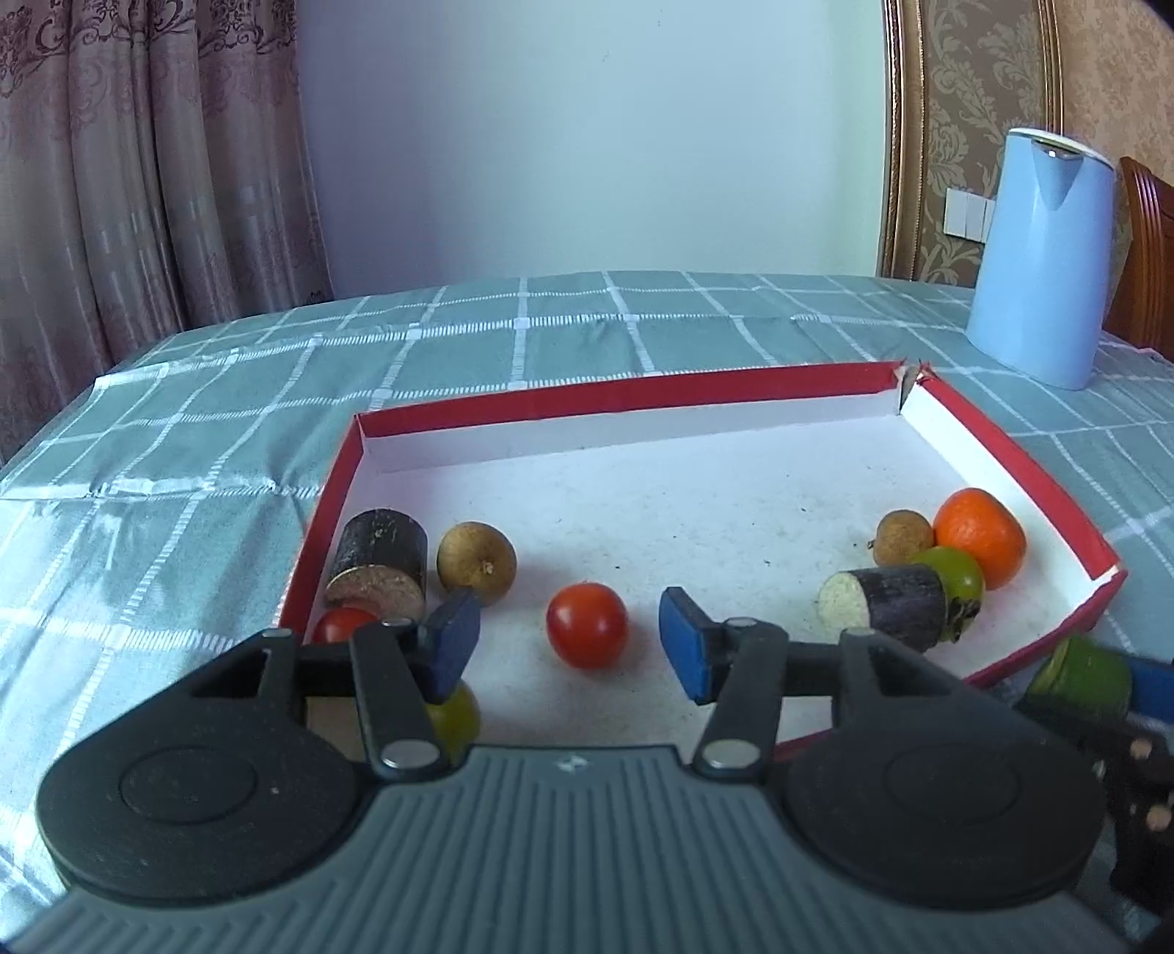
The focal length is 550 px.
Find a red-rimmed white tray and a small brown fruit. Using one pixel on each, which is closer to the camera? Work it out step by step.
Red-rimmed white tray: pixel (735, 488), depth ≈ 24.5 cm
Small brown fruit: pixel (475, 555), depth ≈ 18.3 cm
Comparison: 18.3 < 24.5
Answer: small brown fruit
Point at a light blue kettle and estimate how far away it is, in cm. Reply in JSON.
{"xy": [1025, 319], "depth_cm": 35.6}
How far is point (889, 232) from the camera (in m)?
0.800
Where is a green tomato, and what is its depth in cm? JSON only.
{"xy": [960, 574], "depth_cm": 15.1}
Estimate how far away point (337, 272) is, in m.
1.182
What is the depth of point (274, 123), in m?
0.920
